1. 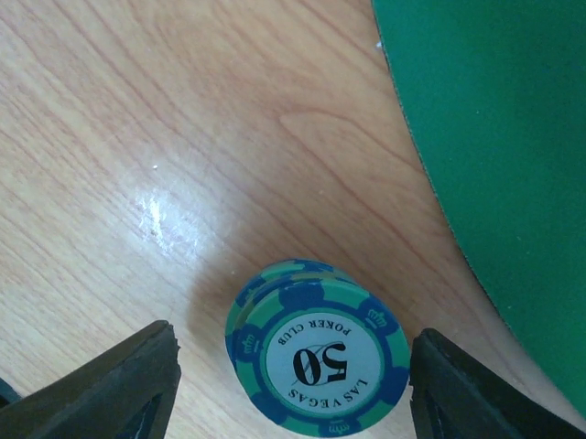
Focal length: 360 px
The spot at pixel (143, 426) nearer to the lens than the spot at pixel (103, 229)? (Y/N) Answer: Y.
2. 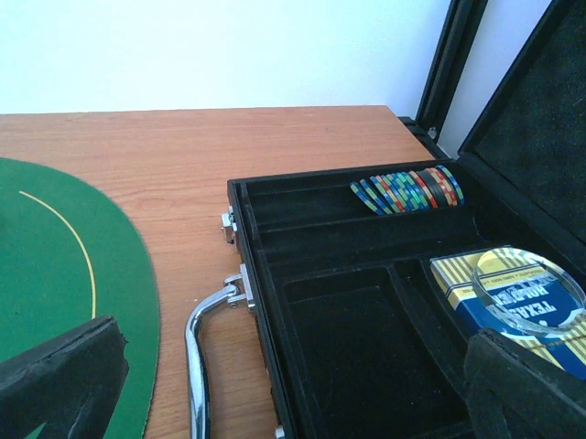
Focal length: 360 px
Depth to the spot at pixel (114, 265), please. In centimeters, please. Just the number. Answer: 24.5
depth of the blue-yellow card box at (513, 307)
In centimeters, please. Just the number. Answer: 20.3
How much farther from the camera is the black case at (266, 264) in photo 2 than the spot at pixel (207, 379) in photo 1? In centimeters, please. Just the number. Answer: 9.6
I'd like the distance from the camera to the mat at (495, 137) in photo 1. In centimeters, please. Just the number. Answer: 8.5
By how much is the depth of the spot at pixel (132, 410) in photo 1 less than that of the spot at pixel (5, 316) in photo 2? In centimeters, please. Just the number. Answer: 13.7
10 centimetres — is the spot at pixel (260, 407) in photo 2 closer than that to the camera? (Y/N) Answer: N.
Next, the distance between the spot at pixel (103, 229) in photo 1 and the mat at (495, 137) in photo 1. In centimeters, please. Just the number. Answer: 10.7
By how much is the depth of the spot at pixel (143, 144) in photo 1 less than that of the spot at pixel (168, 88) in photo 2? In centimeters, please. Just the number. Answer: 32.9
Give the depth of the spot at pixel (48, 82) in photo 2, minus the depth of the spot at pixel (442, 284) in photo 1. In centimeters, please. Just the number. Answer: 30.1
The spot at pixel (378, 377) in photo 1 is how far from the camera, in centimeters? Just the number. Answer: 8.1
